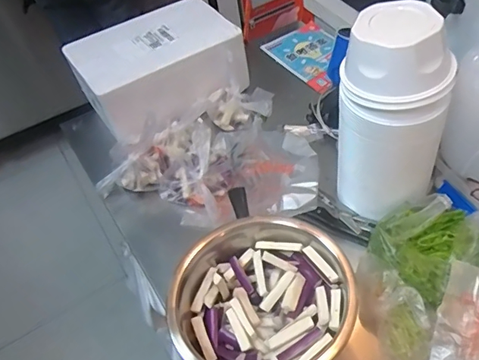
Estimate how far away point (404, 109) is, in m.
0.65
